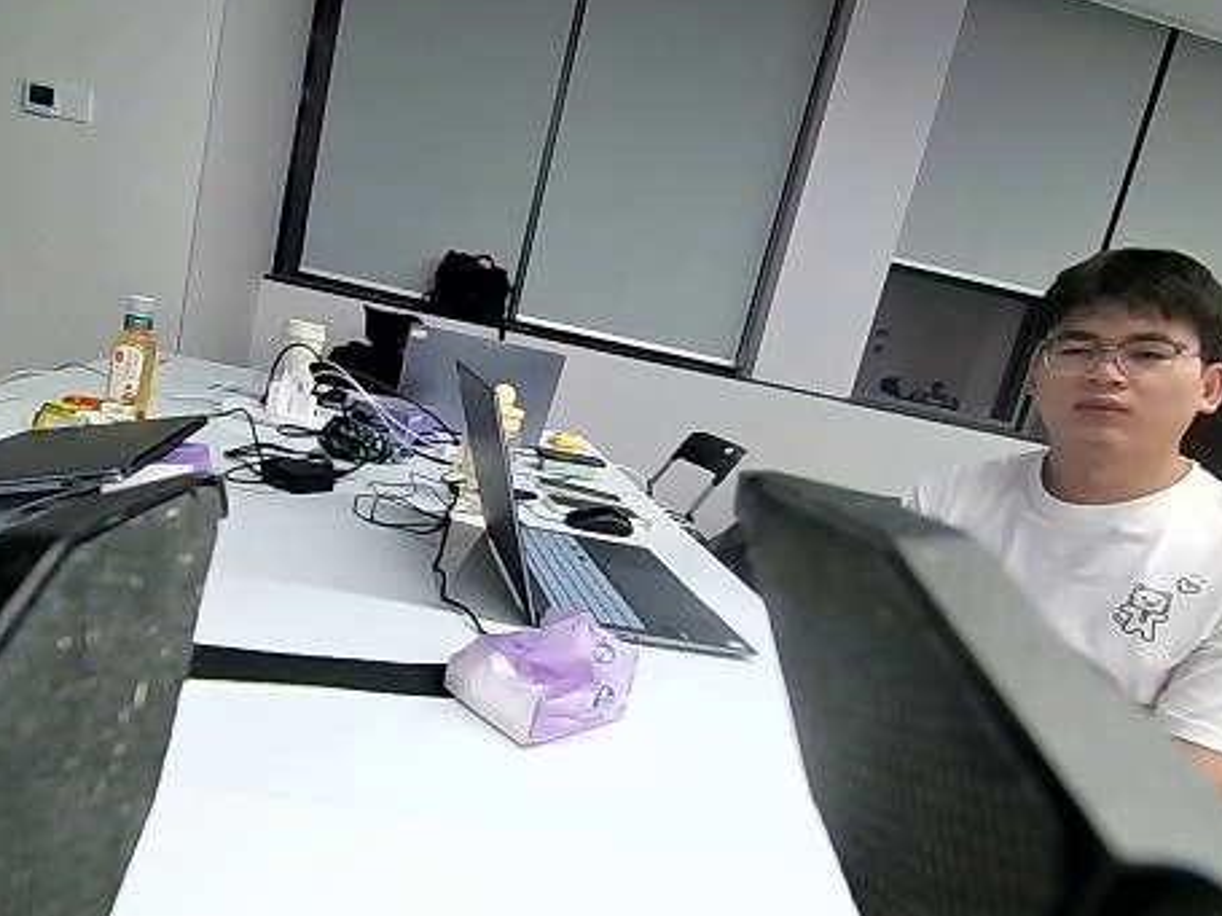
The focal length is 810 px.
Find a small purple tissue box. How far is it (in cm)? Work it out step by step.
Location: (554, 680)
Opposite edges: (469, 703), (635, 650)
Span in the image = sqrt((635 - 469)**2 + (703 - 650)**2) = 174 px
True span ~ 13.4 cm
Depth = focal length * true span / span in the image = 810 * 13.4 / 174 = 62.4 cm
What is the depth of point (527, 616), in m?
0.79
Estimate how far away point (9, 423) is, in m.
1.09
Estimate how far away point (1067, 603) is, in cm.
92.6
